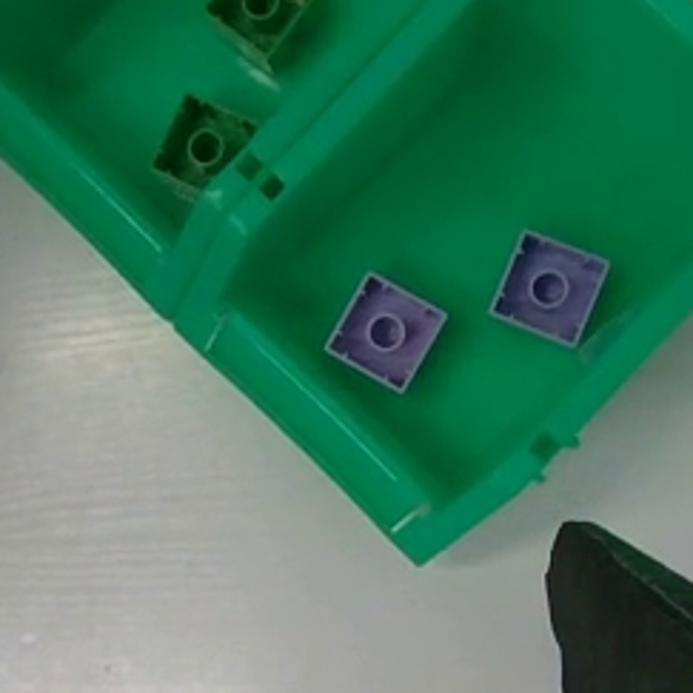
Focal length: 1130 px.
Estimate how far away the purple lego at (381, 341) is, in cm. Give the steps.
Actual size ≈ 3.3 cm
Opposite edges: (364, 372), (410, 290)
Apparent size = √((410 - 364)² + (372 - 290)²) = 94 px
Depth = focal length × actual size / apparent size = 1130 × 3.3 / 94 = 39.7 cm
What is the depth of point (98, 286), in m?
0.427
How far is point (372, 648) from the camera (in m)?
0.410
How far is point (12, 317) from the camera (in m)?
0.432
